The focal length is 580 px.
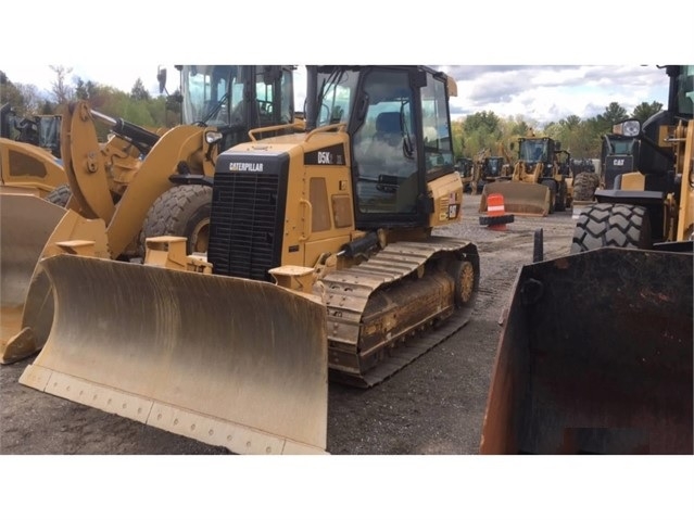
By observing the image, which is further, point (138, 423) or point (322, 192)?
point (322, 192)

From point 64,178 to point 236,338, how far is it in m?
7.76

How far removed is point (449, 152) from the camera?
6.65 m

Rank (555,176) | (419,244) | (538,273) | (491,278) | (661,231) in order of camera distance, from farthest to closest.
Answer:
(555,176), (491,278), (419,244), (661,231), (538,273)

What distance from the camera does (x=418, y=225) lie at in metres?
6.00

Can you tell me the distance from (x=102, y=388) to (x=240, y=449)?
50.2 inches

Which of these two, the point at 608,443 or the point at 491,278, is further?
the point at 491,278

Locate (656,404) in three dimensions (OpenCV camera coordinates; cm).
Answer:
(160, 74, 299)

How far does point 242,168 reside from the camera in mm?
4887

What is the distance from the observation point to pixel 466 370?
499 cm

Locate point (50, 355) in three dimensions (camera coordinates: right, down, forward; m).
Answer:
(-2.26, 0.73, 4.43)

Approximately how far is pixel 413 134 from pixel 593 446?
3.51m

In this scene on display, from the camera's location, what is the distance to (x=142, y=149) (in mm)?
7137

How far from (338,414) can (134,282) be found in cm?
174

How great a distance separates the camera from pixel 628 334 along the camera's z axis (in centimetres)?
298

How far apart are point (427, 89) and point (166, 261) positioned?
3196 millimetres

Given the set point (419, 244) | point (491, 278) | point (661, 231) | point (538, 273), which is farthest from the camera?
point (491, 278)

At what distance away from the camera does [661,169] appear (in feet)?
16.8

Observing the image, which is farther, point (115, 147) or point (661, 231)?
point (115, 147)

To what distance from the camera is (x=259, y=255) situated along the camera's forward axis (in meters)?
4.79

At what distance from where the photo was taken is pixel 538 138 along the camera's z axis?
20.7m

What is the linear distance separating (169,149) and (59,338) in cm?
300

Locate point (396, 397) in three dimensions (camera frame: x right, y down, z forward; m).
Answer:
(0.38, 1.05, 4.44)
